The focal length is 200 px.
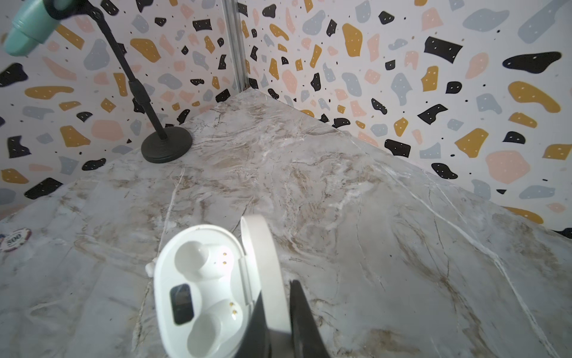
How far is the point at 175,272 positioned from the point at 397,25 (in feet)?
1.502

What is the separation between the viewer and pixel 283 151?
0.467 meters

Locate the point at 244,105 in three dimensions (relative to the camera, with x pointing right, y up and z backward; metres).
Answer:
(-0.112, 0.203, -0.600)

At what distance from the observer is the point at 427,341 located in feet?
0.810

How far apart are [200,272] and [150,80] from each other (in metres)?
0.575

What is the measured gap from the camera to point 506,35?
27.5 centimetres

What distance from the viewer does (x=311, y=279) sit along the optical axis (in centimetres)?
29.5

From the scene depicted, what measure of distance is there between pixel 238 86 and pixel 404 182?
0.573 m

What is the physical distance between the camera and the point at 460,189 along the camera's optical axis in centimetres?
39.1

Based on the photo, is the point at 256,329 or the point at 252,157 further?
the point at 252,157

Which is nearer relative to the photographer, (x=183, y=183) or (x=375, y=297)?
(x=375, y=297)

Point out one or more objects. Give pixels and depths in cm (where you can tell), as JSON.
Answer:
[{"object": "white charging case", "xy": [201, 288], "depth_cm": 9.2}, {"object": "poker chip", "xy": [15, 239]}]

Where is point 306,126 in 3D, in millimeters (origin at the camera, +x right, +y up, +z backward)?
(65, 124, -524)

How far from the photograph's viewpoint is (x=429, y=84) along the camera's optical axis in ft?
1.185

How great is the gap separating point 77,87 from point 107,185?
20.3 cm

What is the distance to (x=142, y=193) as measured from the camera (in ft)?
1.321

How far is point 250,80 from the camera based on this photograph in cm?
68.1
